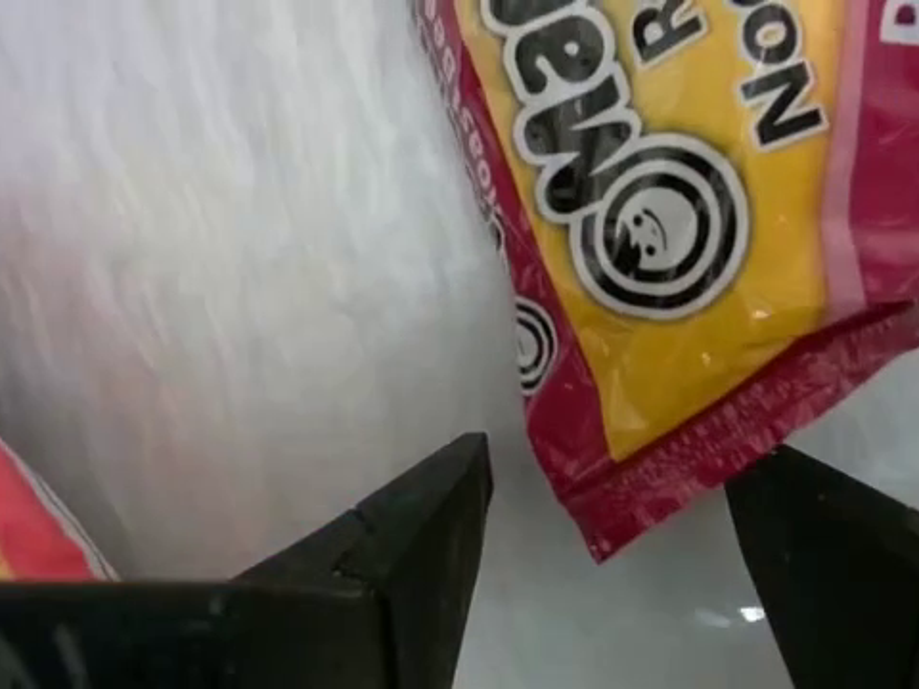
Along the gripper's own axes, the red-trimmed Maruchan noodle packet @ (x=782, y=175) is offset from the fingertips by 1.5 cm right, 5.0 cm up and 2.7 cm back.
